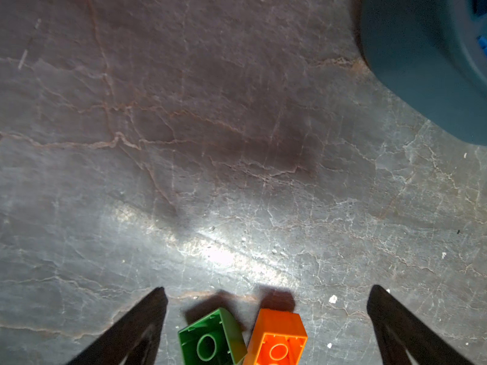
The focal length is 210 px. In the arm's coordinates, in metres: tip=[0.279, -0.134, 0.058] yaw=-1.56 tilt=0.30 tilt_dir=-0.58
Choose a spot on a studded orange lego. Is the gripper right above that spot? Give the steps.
Studded orange lego: pixel (278, 340)
Going straight down, the gripper lands at: (252, 243)
Error right in the picture ≈ 0.014 m
Error up in the picture ≈ -0.060 m
Picture right, in the arm's axes = (cos(yaw), sin(yaw)) = (cos(-1.56), sin(-1.56)) = (0.011, -1.000)
Picture up, in the arm's axes = (-sin(yaw), cos(yaw)) = (1.000, 0.011)
Move = error right × picture right + error up × picture up = 0.014 × (0.011, -1.000) + (-0.060) × (1.000, 0.011) = (-0.060, -0.015) m
Target = tip + move = (0.279, -0.134) + (-0.060, -0.015) = (0.219, -0.149) m
Distance to move = √((-0.060)² + (-0.015)²) = 0.062 m
Lined up (within 0.02 m)? 0.062 ≥ 0.02, so no
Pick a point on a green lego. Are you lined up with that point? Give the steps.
Green lego: pixel (211, 340)
Going straight down, the gripper lands at: (252, 243)
Error right in the picture ≈ -0.031 m
Error up in the picture ≈ -0.061 m
Picture right, in the arm's axes = (cos(yaw), sin(yaw)) = (cos(-1.56), sin(-1.56)) = (0.011, -1.000)
Picture up, in the arm's axes = (-sin(yaw), cos(yaw)) = (1.000, 0.011)
Move = error right × picture right + error up × picture up = -0.031 × (0.011, -1.000) + (-0.061) × (1.000, 0.011) = (-0.061, 0.030) m
Target = tip + move = (0.279, -0.134) + (-0.061, 0.030) = (0.218, -0.104) m
Distance to move = √((-0.061)² + 0.030²) = 0.068 m
Lined up (within 0.02 m)? 0.068 ≥ 0.02, so no
